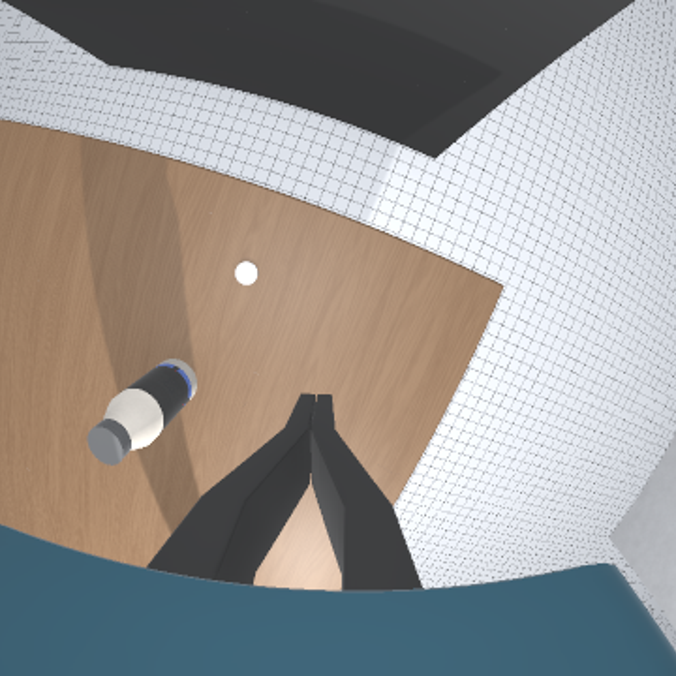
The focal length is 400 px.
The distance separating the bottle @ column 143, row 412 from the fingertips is 17.5 centimeters.
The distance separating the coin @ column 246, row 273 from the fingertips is 21.4 centimeters.
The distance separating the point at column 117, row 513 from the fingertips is 41.3 centimeters.
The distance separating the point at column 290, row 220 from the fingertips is 21.9 centimeters.
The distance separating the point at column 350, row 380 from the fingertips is 20.7 centimeters.
